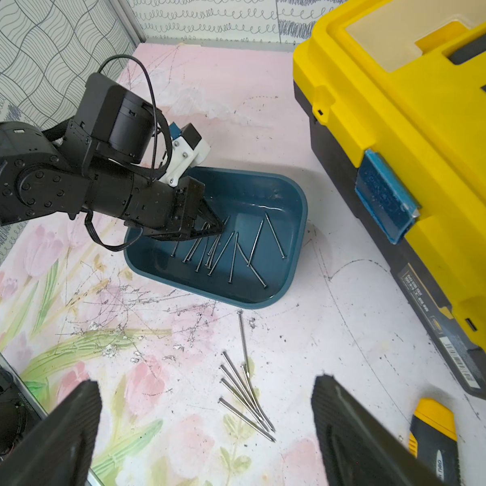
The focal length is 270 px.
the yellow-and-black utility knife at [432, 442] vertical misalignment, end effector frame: 18.0 centimeters down
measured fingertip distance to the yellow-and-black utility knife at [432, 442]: 28.9 centimeters
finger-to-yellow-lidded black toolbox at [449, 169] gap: 19.9 centimeters
